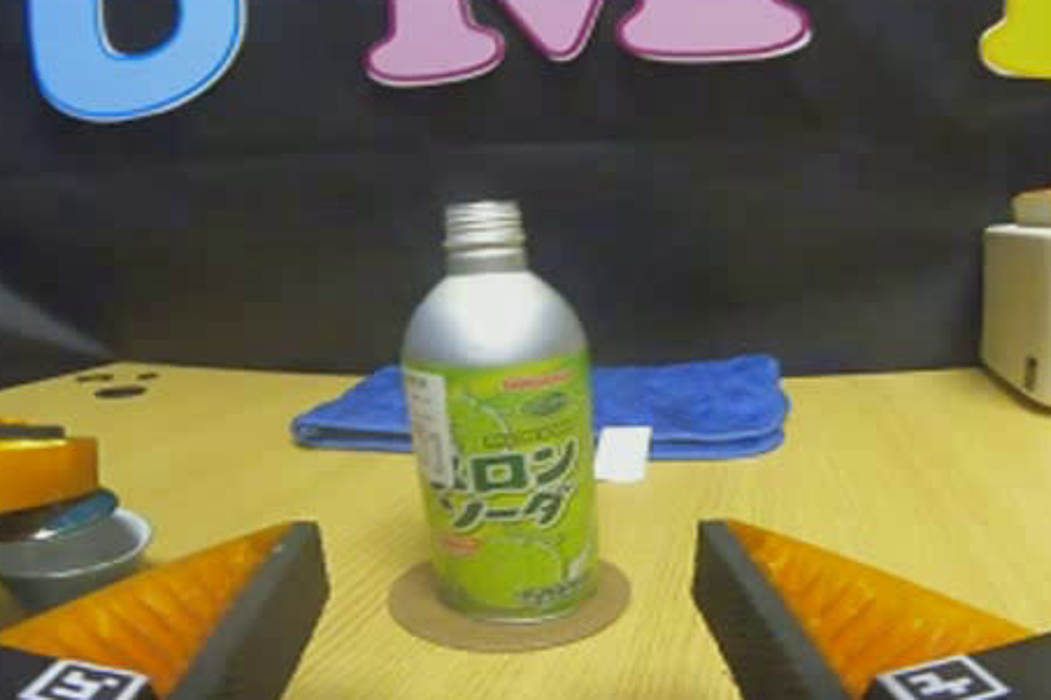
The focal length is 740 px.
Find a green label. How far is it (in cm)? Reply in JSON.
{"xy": [498, 417], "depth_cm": 22.8}
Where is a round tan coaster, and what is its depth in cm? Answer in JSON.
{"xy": [417, 603], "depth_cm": 28.1}
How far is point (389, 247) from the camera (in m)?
0.651
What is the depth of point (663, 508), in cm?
37.2
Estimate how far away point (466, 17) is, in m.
0.580
